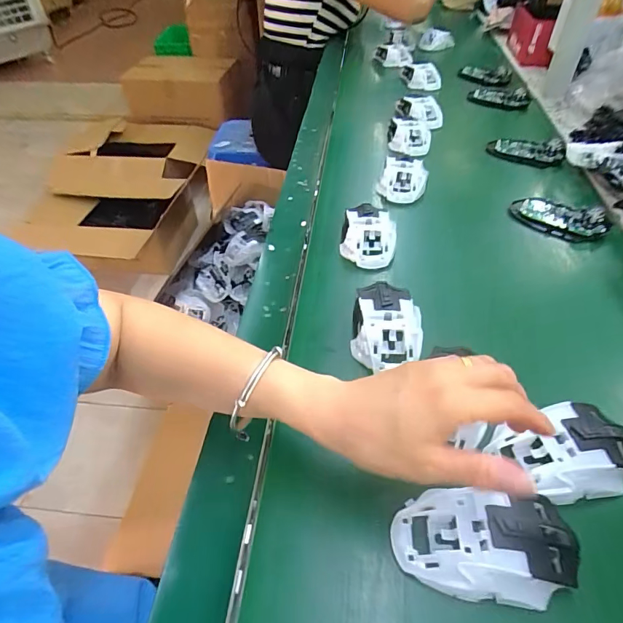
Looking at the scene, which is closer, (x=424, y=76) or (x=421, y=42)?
(x=424, y=76)

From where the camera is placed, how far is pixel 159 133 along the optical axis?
1.90m

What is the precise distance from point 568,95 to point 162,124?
1.68m

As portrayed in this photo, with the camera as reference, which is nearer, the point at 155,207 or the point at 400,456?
the point at 400,456

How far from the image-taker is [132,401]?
4.012ft

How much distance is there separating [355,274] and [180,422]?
35.21 inches

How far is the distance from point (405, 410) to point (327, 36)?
119.1cm

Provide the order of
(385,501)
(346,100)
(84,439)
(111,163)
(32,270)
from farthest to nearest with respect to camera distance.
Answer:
(111,163)
(84,439)
(346,100)
(385,501)
(32,270)

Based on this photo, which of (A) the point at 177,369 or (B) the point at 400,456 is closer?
(B) the point at 400,456

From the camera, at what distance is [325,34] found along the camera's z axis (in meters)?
1.12

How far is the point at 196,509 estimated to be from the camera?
0.31 metres

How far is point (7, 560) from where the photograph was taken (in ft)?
0.60

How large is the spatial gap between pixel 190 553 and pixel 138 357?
14.4 centimetres

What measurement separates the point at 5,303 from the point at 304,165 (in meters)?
0.54

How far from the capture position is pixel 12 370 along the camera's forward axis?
0.20 metres

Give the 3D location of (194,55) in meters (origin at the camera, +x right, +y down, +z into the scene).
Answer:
(-0.571, -1.250, 2.052)

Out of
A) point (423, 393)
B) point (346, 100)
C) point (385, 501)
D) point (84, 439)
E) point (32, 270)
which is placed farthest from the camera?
point (84, 439)

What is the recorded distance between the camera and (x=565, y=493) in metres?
0.30

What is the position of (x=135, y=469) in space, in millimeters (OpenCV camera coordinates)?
(-475, 426, 1134)

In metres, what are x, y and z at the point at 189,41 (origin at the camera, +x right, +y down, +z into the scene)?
(-0.599, -1.326, 2.065)

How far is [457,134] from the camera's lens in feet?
2.84

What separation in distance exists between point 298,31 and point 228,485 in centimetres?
115.9

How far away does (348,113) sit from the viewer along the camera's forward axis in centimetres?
102.5
